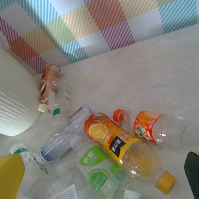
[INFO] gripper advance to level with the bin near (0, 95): 32 cm.
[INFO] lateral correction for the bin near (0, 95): Left.
